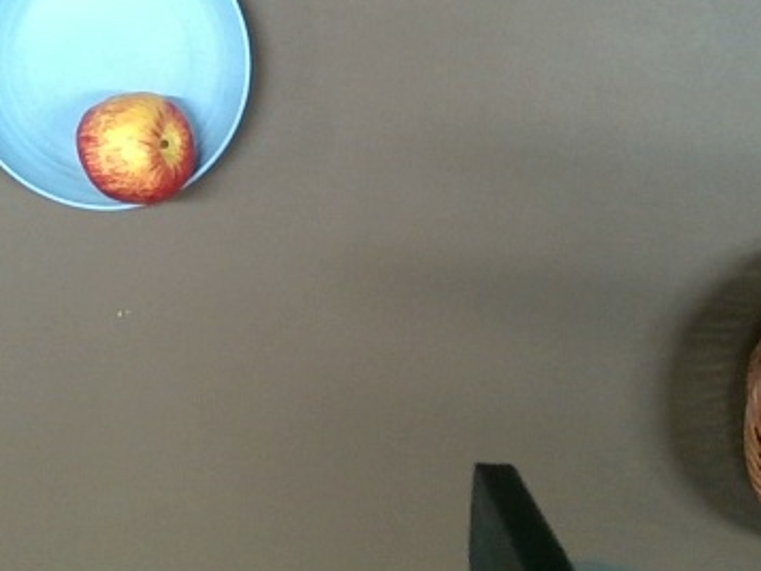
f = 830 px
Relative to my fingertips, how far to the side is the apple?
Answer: left: 0.083 m
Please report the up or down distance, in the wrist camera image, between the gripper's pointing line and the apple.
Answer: up: 0.067 m
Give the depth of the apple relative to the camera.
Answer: approximately 0.524 m
